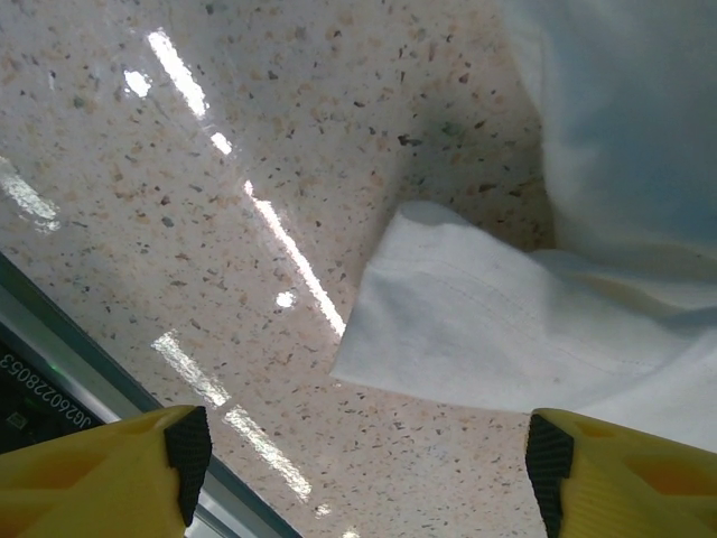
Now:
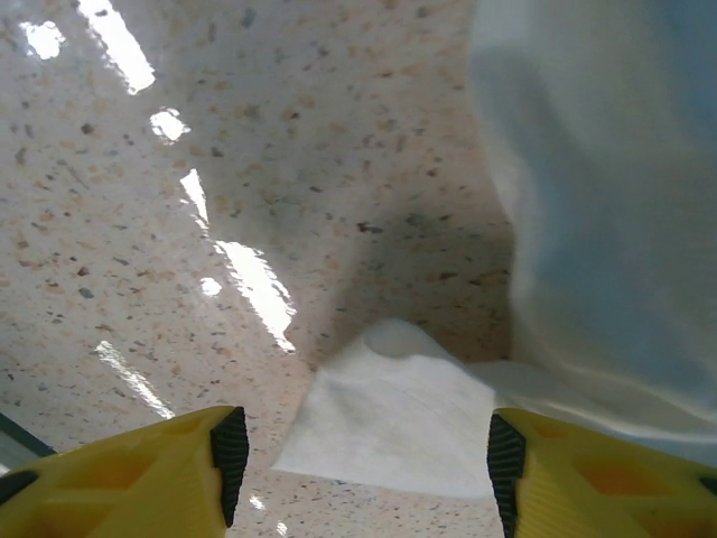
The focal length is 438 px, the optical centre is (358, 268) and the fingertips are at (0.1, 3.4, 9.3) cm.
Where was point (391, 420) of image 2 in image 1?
[437, 317]
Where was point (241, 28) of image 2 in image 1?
out of view
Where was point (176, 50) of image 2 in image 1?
out of view
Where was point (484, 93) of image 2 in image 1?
out of view
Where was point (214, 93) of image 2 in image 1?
[268, 19]
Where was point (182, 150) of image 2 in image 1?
[243, 76]
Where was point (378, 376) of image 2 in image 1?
[417, 260]
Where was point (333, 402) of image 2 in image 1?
[381, 301]
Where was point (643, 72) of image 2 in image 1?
out of view
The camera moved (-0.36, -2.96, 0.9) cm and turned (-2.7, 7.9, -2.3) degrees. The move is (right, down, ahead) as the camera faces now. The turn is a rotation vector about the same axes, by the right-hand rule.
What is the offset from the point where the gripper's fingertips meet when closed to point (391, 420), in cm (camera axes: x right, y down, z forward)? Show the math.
In image 1: (437, 317)
Lens distortion: small
With the camera's turn undone = (437, 317) rotated by (2.7, -7.9, 2.3) degrees = (374, 297)
Shift in y = 297 − 420 = -123 px
Pixels from centre = 297 − 268 = 29 px
Depth = (focal length × move down − pixels from centre × move ahead) ÷ shift = (438 × (-2.96) − 29 × 0.9) ÷ (-123) = (-1296.48 − 26.1) ÷ (-123) = -1322.58 ÷ (-123) = 10.8 cm
Right of the camera = (x − centre x) × depth ÷ focal length = (391 − 358) × 10.8 ÷ 438 = 0.8 cm
Down from the camera = (y − centre y) × depth ÷ focal length = (420 − 268) × 10.8 ÷ 438 = 3.7 cm
From the fingertips = (right, down, depth) − fingertips = (0.8, 3.7, 10.8) − (0.1, 3.4, 9.3) = (0.7, 0.3, 1.5) cm
Would the fingertips close on that exact spot? maybe
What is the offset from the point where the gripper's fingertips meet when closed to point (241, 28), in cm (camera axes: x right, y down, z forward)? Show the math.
In image 1: out of view, so can't triangulate
Depth ≈ 8.0 cm
Right of the camera = (x − centre x) × depth ÷ focal length = (241 − 358) × 8.0 ÷ 438 = -2.1 cm
Down from the camera = (y − centre y) × depth ÷ focal length = (28 − 268) × 8.0 ÷ 438 = -4.4 cm
From the fingertips = (right, down, depth) − fingertips = (-2.1, -4.4, 8.0) − (0.1, 3.4, 9.3) = (-2.2, -7.8, -1.3) cm
Would the fingertips close on that exact spot? no
